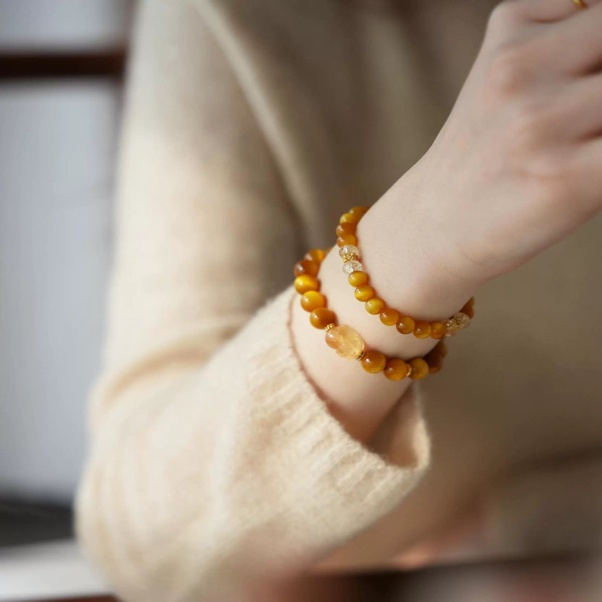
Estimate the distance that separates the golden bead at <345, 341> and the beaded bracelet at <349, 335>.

It comes to 0.3 cm.

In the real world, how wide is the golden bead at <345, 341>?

1.0 cm

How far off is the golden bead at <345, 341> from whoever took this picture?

Its depth is about 30.2 cm.

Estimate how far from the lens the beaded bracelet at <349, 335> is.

30.2 cm from the camera.

